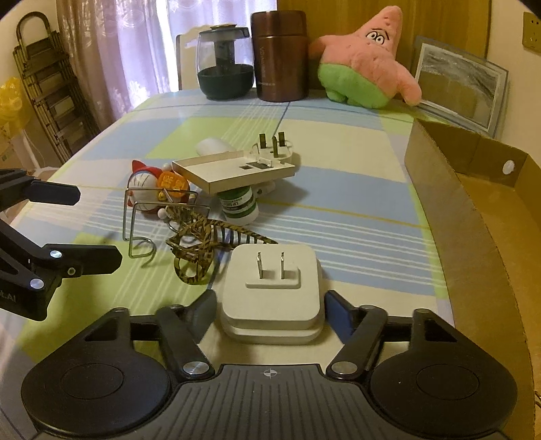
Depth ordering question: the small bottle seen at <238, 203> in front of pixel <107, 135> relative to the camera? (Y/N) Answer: Y
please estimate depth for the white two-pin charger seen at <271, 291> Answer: 14.4 cm
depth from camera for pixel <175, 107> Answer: 47.7 cm
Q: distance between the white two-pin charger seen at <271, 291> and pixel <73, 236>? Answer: 23.8 cm
